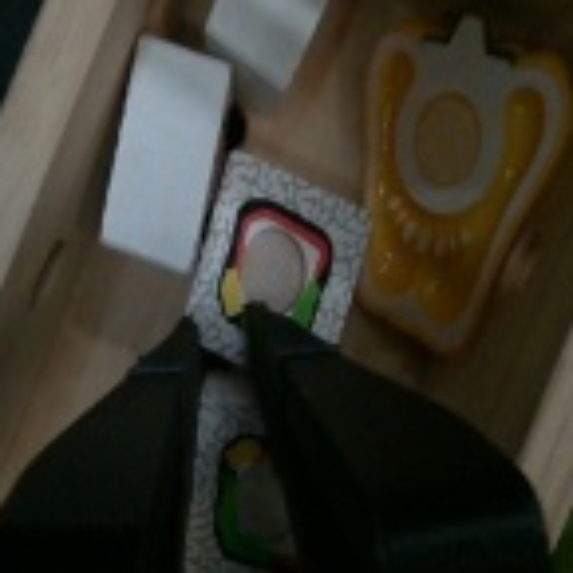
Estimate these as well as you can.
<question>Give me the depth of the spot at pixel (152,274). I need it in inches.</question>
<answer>roughly 6.3 in</answer>
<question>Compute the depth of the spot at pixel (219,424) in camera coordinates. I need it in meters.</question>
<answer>roughly 0.140 m</answer>
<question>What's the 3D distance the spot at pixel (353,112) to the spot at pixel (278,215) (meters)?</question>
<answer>roughly 0.034 m</answer>
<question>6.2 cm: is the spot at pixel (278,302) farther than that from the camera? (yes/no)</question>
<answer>yes</answer>
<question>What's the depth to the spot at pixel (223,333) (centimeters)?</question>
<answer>roughly 14.3 cm</answer>
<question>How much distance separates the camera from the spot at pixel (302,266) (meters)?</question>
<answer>roughly 0.143 m</answer>
